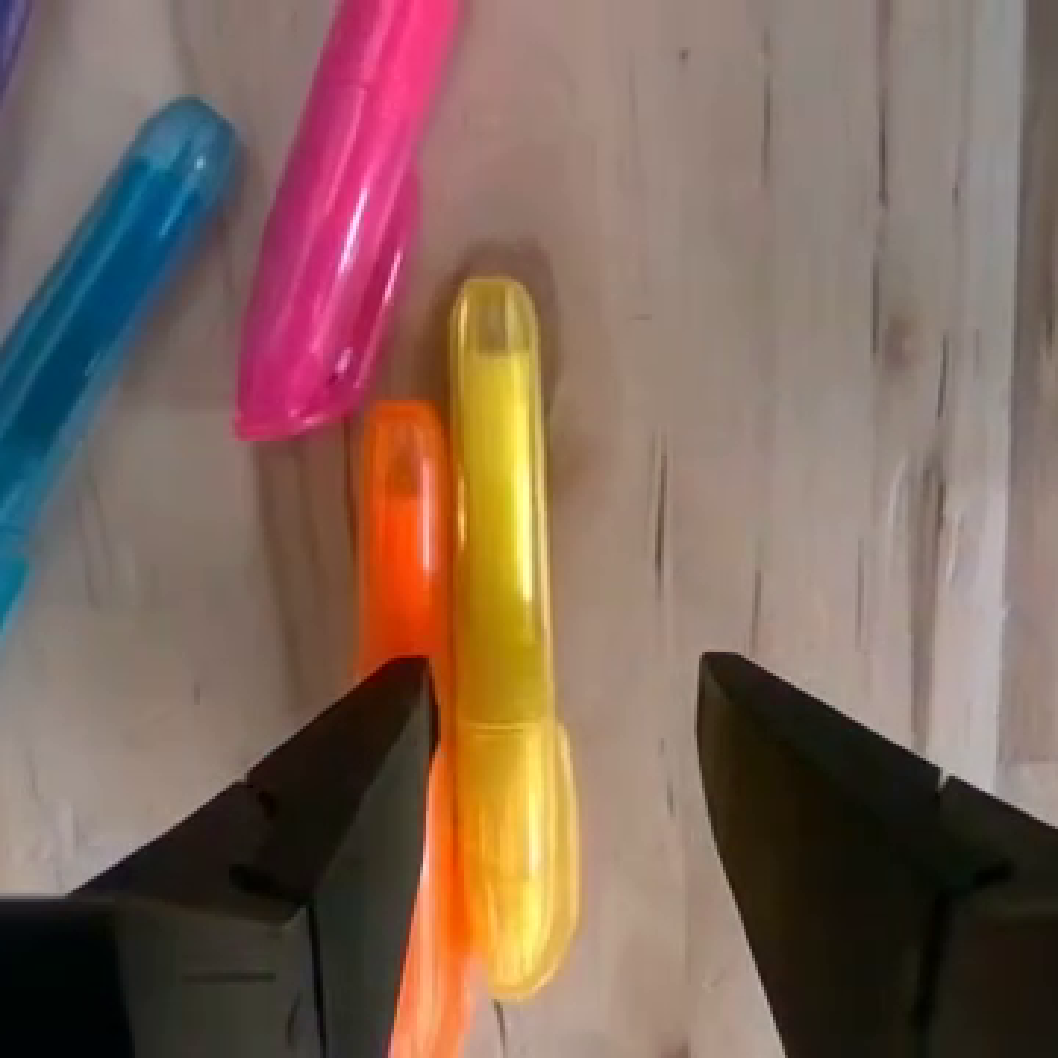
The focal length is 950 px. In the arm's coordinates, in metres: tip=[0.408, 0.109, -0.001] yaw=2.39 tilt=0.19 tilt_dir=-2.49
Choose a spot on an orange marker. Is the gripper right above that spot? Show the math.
Orange marker: pixel (401, 559)
Going straight down, the gripper lands at: (568, 675)
Error right in the image ≈ -0.019 m
Error up in the image ≈ 0.015 m
Image right, in the arm's axes = (cos(yaw), sin(yaw)) = (cos(2.39), sin(2.39)) = (-0.731, 0.683)
Image up, in the arm's axes = (-sin(yaw), cos(yaw)) = (-0.683, -0.731)
Move = error right * image right + error up * image up = -0.019 * (-0.731, 0.683) + 0.015 * (-0.683, -0.731) = (0.004, -0.024) m
New position = tip + move = (0.408, 0.109) + (0.004, -0.024) = (0.412, 0.085) m
Length of the move = sqrt(0.004^2 + (-0.024)^2) = 0.024 m
Lined up (within 0.02 m)? 0.024 >= 0.02, so no
